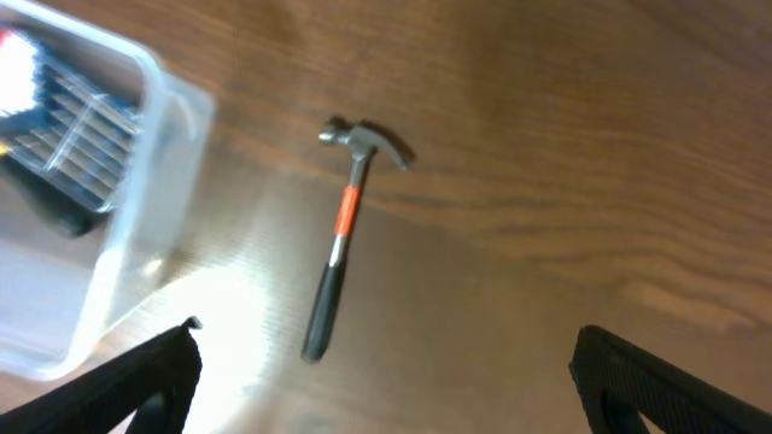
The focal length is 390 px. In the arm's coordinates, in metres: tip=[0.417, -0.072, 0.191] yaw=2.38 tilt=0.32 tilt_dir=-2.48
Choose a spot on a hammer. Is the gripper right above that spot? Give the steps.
Hammer: pixel (363, 140)
Spot straight below the gripper: (370, 231)
Error right in the picture ~ -0.005 m
Error up in the picture ~ 0.068 m
Picture right, in the arm's axes = (cos(yaw), sin(yaw)) = (cos(2.38), sin(2.38)) = (-0.724, 0.690)
Picture up, in the arm's axes = (-sin(yaw), cos(yaw)) = (-0.690, -0.724)
Move = error right * picture right + error up * picture up = -0.005 * (-0.724, 0.690) + 0.068 * (-0.690, -0.724) = (-0.043, -0.053) m
Goal = tip + move = (0.417, -0.072) + (-0.043, -0.053) = (0.374, -0.125) m
Distance to move = sqrt((-0.043)**2 + (-0.053)**2) = 0.068 m
Lined up (within 0.02 m)? 0.068 >= 0.02, so no
